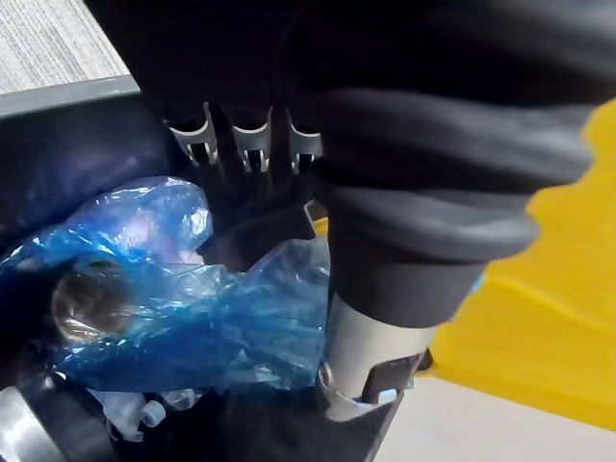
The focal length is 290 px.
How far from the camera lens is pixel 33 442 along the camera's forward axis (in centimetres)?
19.1

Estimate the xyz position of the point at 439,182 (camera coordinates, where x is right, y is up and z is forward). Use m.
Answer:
(0.026, 0.012, 0.061)

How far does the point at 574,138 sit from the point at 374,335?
0.078 metres

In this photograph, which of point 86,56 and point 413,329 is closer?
point 413,329

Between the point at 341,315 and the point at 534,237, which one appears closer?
the point at 534,237

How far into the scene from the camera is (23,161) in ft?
0.500

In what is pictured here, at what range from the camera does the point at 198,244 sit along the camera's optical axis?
14.89 inches

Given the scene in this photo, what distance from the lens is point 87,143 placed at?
17.5 centimetres

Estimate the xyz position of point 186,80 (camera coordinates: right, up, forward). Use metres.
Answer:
(-0.035, 0.043, 0.078)

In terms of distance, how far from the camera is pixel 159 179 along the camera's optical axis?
0.333 metres

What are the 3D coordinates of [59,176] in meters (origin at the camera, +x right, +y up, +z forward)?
(-0.165, 0.041, 0.187)

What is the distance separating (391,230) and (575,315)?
11.04 inches

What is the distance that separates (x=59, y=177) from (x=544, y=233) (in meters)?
0.348

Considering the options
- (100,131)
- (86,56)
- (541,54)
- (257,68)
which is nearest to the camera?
(541,54)

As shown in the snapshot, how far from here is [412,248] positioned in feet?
0.230

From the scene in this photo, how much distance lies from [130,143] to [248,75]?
0.183 metres

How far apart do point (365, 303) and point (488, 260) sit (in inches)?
1.51

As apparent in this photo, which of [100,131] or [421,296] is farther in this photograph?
[100,131]

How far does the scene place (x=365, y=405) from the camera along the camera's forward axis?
131mm

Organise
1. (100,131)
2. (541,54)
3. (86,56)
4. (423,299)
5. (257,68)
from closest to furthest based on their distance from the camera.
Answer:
(541,54) → (257,68) → (423,299) → (100,131) → (86,56)

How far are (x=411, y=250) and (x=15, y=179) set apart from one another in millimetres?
216

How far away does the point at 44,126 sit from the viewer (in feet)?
0.452

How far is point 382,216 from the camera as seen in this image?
67mm
